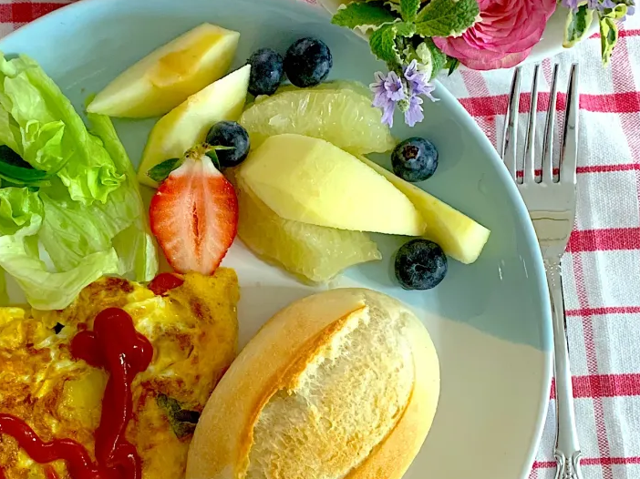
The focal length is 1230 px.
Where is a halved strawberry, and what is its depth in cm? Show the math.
Pixel: (194, 216)
Edges: (193, 270), (196, 157)
Apparent span = sqrt((196 - 193)^2 + (270 - 157)^2) = 113 px
Real span: about 3.6 cm
Depth = focal length * real span / apparent span = 1230 * 3.6 / 113 = 39.2 cm
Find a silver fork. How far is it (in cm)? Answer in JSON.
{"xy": [552, 229], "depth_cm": 42.1}
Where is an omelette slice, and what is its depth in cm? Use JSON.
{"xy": [60, 413], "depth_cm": 39.0}
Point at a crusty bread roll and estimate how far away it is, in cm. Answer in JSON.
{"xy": [311, 425], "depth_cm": 37.3}
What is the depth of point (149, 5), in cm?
40.3
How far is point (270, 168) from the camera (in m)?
0.394
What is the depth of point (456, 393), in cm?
41.0
